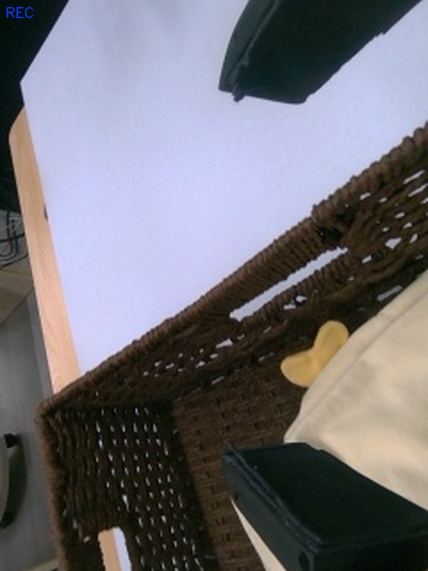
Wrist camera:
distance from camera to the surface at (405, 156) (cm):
14
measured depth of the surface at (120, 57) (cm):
49
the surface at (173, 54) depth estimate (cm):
43
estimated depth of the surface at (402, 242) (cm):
20
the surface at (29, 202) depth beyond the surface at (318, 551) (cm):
57
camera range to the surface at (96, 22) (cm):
54
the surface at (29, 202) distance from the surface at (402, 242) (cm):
59
